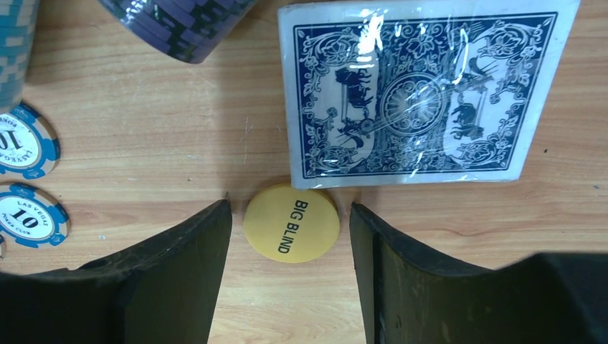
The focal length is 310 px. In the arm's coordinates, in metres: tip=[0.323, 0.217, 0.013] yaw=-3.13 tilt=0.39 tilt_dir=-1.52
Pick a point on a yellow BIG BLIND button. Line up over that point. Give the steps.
Yellow BIG BLIND button: pixel (292, 223)
Spot straight below the gripper: (288, 207)
Error right in the picture ≈ 0.002 m
Error up in the picture ≈ -0.008 m
Picture right, in the arm's axes = (cos(yaw), sin(yaw)) = (cos(-3.13), sin(-3.13)) = (-1.000, -0.012)
Picture up, in the arm's axes = (-sin(yaw), cos(yaw)) = (0.012, -1.000)
Move = error right × picture right + error up × picture up = 0.002 × (-1.000, -0.012) + (-0.008) × (0.012, -1.000) = (-0.002, 0.008) m
New position = tip + move = (0.323, 0.217) + (-0.002, 0.008) = (0.321, 0.225) m
Distance to move = √((-0.002)² + 0.008²) = 0.008 m
Lined up before the move (within 0.02 m)? 0.008 < 0.02, so yes
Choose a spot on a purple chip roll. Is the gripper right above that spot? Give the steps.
Purple chip roll: pixel (179, 24)
Spot straight below the gripper: (288, 207)
Error right in the picture ≈ -0.023 m
Error up in the picture ≈ 0.082 m
Picture right, in the arm's axes = (cos(yaw), sin(yaw)) = (cos(-3.13), sin(-3.13)) = (-1.000, -0.012)
Picture up, in the arm's axes = (-sin(yaw), cos(yaw)) = (0.012, -1.000)
Move = error right × picture right + error up × picture up = -0.023 × (-1.000, -0.012) + 0.082 × (0.012, -1.000) = (0.024, -0.082) m
New position = tip + move = (0.323, 0.217) + (0.024, -0.082) = (0.347, 0.135) m
Distance to move = √(0.024² + (-0.082)²) = 0.085 m
Lined up (within 0.02 m)? 0.085 ≥ 0.02, so no
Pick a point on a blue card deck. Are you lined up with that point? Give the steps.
Blue card deck: pixel (424, 94)
Spot straight below the gripper: (288, 207)
Error right in the picture ≈ 0.050 m
Error up in the picture ≈ 0.059 m
Picture right, in the arm's axes = (cos(yaw), sin(yaw)) = (cos(-3.13), sin(-3.13)) = (-1.000, -0.012)
Picture up, in the arm's axes = (-sin(yaw), cos(yaw)) = (0.012, -1.000)
Move = error right × picture right + error up × picture up = 0.050 × (-1.000, -0.012) + 0.059 × (0.012, -1.000) = (-0.049, -0.060) m
New position = tip + move = (0.323, 0.217) + (-0.049, -0.060) = (0.274, 0.157) m
Distance to move = √((-0.049)² + (-0.060)²) = 0.077 m
Lined up (within 0.02 m)? 0.077 ≥ 0.02, so no
